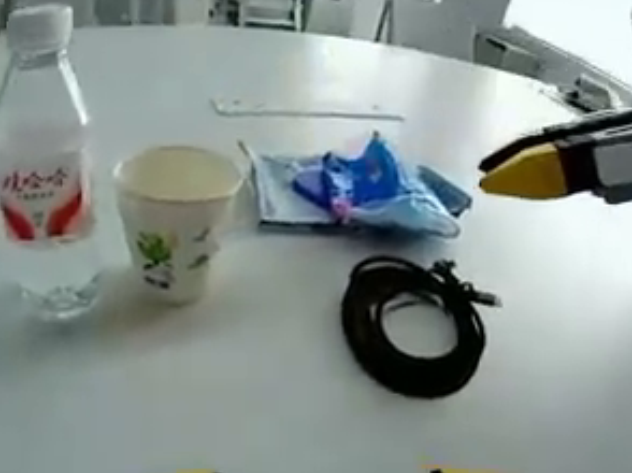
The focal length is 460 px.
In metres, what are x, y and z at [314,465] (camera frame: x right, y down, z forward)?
(-0.001, 0.112, 0.204)

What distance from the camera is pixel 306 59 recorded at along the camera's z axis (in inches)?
34.68

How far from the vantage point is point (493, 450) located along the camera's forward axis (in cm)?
22.8

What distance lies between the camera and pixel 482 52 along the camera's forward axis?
234.5cm

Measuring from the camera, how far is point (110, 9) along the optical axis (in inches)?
37.26

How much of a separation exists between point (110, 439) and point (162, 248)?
0.353 ft

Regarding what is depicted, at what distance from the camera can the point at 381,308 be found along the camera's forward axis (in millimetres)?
295

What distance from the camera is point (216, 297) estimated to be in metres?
0.286

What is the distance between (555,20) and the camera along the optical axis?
2370 mm

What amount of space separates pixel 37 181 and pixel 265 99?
18.42 inches

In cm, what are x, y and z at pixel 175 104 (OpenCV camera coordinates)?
(-18.0, -17.2, 54.8)

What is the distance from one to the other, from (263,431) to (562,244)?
1.335ft

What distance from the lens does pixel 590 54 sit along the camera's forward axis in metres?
2.227

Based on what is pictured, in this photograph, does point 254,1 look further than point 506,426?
Yes

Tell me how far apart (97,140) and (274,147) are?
0.630 feet

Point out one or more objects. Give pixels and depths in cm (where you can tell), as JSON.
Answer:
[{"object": "thin white strip", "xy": [306, 110], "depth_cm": 61.2}, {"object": "clear water bottle", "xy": [41, 162]}, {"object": "blue plastic packet", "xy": [360, 183], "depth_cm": 42.2}, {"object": "coiled black cable", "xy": [411, 323]}, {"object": "paper cup", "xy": [177, 218], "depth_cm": 23.2}]

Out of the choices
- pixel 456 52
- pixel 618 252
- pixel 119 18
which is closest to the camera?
pixel 618 252

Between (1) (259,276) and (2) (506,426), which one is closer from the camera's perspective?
(2) (506,426)
